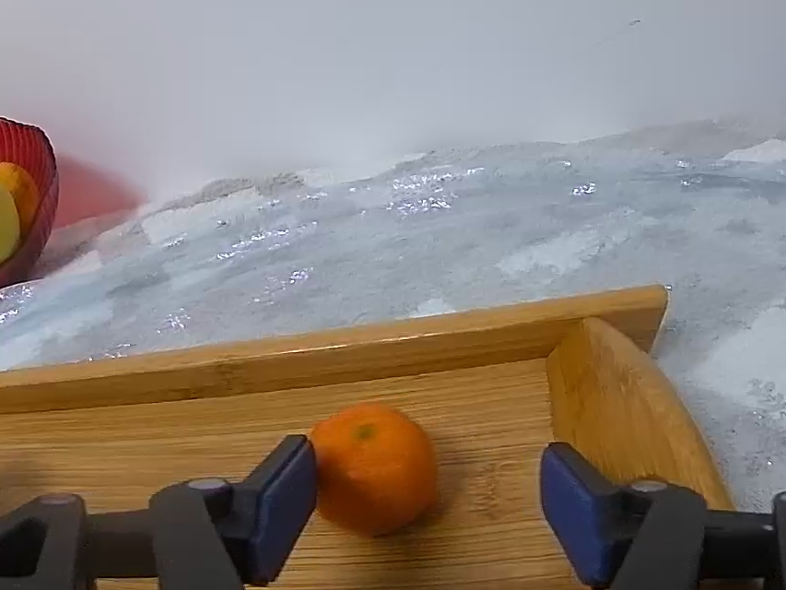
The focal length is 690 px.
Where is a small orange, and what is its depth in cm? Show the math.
Location: (374, 456)
Opposite edges: (366, 404), (383, 534)
Size in pixels = √((383 - 366)² + (534 - 404)²) = 131 px
Physical size ≈ 3.6 cm
Depth = focal length × physical size / size in pixels = 690 × 3.6 / 131 = 19.0 cm
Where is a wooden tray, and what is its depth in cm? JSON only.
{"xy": [518, 378], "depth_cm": 22.7}
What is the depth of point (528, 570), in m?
0.164
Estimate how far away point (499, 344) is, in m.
0.231
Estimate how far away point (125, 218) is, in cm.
56.0
